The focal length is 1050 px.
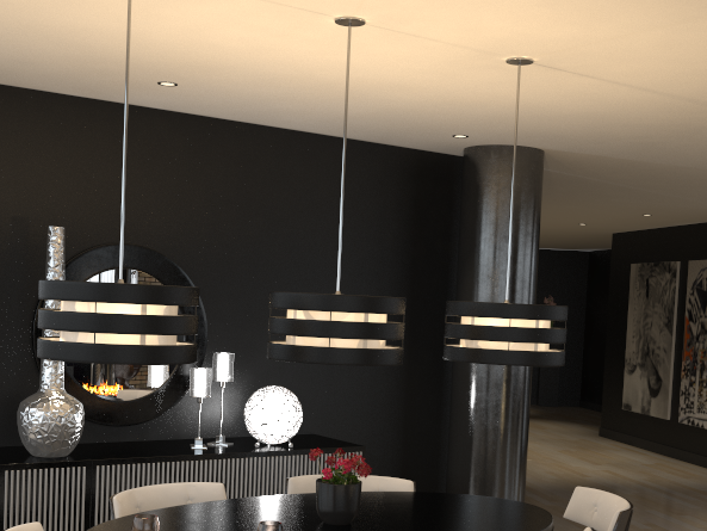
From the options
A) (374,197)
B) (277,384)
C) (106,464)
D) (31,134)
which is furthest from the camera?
(374,197)

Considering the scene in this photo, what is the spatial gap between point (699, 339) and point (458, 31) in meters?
8.46

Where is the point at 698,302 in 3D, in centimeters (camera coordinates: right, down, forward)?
(389, 42, 1186)

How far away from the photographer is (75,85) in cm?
576

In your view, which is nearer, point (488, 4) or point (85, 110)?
point (488, 4)

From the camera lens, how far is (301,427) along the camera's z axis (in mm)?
6878

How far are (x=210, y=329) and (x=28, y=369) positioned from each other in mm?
1148

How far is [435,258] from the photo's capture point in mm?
7528

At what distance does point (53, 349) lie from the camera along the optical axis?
3421 mm

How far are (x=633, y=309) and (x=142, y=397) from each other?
860 cm

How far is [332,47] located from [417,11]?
699 mm

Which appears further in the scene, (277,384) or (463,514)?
(277,384)

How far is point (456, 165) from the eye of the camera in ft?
25.0

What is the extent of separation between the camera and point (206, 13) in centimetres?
419

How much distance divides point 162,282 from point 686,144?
3369 millimetres

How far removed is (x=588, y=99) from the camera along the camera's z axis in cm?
546

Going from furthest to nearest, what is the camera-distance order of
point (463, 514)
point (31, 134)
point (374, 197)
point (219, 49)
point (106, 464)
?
point (374, 197) > point (31, 134) > point (106, 464) > point (219, 49) > point (463, 514)

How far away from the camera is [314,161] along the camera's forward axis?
274 inches

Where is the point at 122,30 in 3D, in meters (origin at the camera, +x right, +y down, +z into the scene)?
(-0.96, -0.97, 4.52)

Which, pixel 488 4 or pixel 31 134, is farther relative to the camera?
pixel 31 134

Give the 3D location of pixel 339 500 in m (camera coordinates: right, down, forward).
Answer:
(-0.06, 0.92, 4.05)

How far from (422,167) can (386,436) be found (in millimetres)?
1894

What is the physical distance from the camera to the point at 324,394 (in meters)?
6.99
